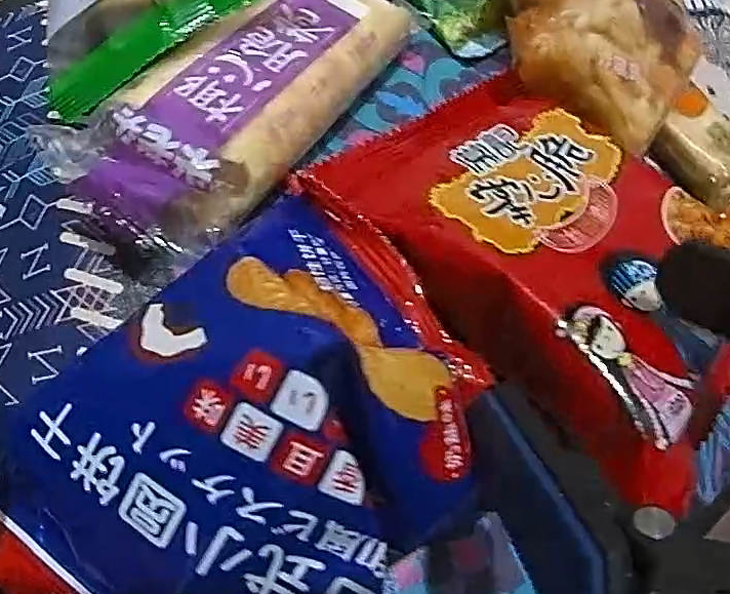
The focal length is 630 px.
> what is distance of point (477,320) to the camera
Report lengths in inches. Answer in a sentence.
From the lens, point (477,320) is about 5.4 inches away.
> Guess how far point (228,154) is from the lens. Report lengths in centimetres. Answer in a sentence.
Point (228,154) appears at a camera distance of 13.8 centimetres.
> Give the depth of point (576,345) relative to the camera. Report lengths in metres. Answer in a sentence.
Relative to the camera, point (576,345) sits at a depth of 0.125 metres.
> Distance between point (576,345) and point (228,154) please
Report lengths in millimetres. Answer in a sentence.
Measured in 3D, the distance from point (576,345) to point (228,154) is 87 millimetres.
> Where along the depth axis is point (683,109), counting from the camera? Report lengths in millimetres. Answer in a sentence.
Point (683,109) is at a depth of 214 millimetres.
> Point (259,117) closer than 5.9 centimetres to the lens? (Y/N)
N
